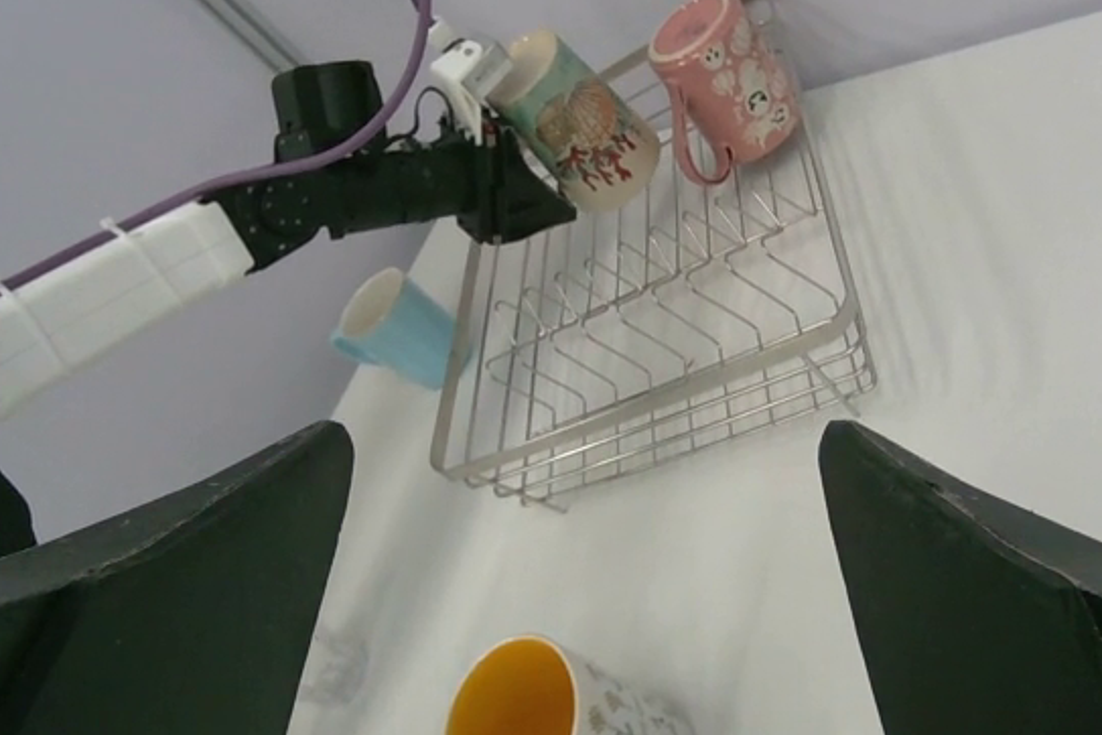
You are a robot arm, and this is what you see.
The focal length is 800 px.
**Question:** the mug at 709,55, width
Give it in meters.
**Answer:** 0.091 meters

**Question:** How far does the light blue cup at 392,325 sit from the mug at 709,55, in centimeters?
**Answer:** That's roughly 36.5 centimeters.

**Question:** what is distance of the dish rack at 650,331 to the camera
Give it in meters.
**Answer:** 0.665 meters from the camera.

